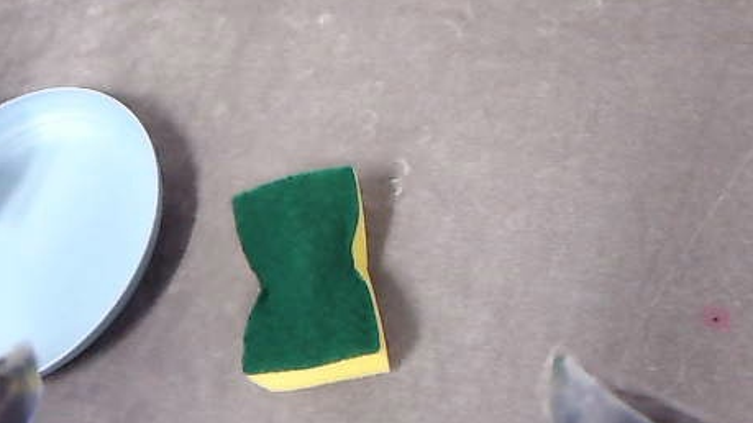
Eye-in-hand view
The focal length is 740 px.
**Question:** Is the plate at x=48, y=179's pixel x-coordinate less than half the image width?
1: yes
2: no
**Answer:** 1

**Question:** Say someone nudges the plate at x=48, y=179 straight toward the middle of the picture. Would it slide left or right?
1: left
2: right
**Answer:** 2

